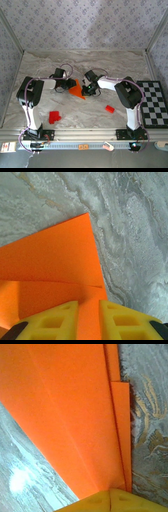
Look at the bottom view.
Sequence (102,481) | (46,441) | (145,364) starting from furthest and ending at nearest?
(46,441) → (102,481) → (145,364)

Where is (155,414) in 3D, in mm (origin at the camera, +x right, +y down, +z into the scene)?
(26, -5, 65)

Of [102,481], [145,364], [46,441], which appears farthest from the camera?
[46,441]

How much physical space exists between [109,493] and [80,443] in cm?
2.6

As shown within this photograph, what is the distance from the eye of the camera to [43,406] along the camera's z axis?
0.097 meters

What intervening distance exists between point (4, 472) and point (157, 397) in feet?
0.494

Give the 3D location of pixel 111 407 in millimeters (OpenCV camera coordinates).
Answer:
(11, -8, 72)

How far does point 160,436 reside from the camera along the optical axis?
66mm

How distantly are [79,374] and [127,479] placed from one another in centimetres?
5.0

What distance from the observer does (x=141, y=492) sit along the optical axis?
80 millimetres

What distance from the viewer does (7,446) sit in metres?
0.150

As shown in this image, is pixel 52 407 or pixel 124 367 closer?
pixel 124 367

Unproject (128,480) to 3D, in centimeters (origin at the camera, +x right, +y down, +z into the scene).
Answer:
(2.0, 2.4, 8.2)

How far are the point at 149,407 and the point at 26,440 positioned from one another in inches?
3.50

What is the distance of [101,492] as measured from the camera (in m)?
0.086

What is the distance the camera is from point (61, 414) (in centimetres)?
8.8

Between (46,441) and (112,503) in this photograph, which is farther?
(46,441)

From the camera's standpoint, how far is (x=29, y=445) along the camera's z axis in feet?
0.421

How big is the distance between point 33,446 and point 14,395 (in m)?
0.034

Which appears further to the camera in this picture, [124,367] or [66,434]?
[66,434]

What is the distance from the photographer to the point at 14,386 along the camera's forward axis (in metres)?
0.109

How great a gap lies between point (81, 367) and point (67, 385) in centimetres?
1.0

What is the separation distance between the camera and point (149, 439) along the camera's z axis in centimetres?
7.0
